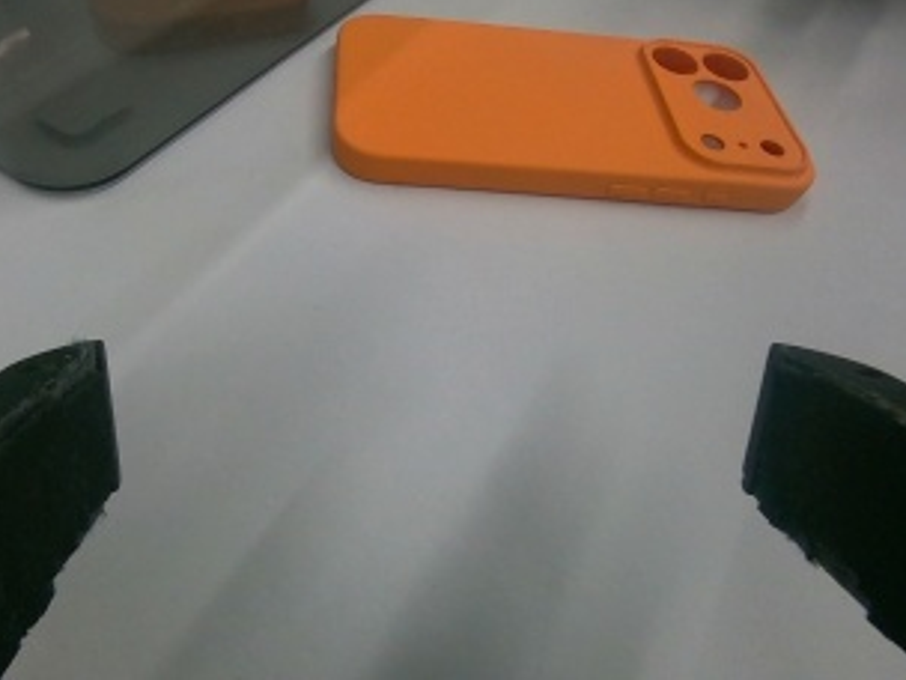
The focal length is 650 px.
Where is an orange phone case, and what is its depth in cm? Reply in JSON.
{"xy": [484, 105], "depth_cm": 20.4}
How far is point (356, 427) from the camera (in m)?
0.151
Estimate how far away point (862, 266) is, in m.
0.199
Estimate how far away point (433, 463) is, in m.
0.148
